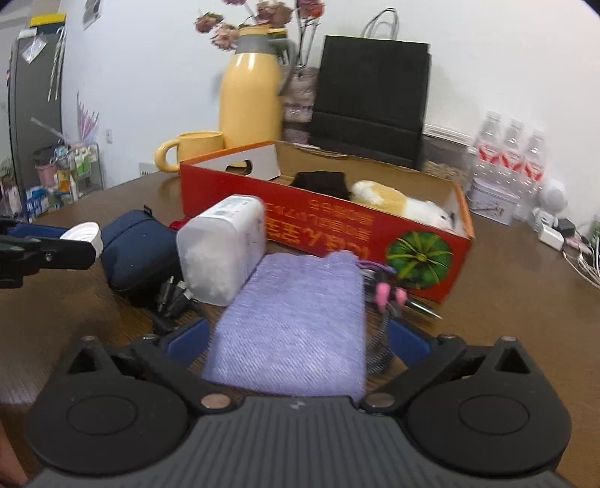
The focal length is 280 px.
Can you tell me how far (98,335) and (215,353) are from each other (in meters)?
0.101

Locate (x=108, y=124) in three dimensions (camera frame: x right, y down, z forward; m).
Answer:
(-1.119, -0.743, 1.234)

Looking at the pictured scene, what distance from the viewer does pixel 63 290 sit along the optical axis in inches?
7.67

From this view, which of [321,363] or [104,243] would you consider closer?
[321,363]

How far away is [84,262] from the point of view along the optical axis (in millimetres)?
133

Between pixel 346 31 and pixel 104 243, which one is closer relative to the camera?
pixel 104 243

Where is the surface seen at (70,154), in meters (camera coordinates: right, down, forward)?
(-1.382, -0.581, 1.195)

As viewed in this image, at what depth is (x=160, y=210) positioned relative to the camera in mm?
357

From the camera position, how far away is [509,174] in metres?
0.483

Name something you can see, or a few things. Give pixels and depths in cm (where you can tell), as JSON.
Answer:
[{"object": "pink-tipped cord", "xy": [386, 293]}, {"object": "purple pouch", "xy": [296, 319], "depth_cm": 17.7}, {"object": "plush toy", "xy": [390, 197], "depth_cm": 28.5}, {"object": "red cardboard box", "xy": [337, 222], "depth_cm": 24.6}]

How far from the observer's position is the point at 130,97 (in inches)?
41.48

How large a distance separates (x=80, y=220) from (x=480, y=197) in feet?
2.309

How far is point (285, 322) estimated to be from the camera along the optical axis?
0.574 feet

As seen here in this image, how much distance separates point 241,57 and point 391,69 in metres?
0.311

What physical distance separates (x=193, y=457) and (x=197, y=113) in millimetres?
1085

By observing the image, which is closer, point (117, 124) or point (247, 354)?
point (247, 354)

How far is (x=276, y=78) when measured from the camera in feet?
1.612

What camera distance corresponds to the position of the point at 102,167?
4.689 ft
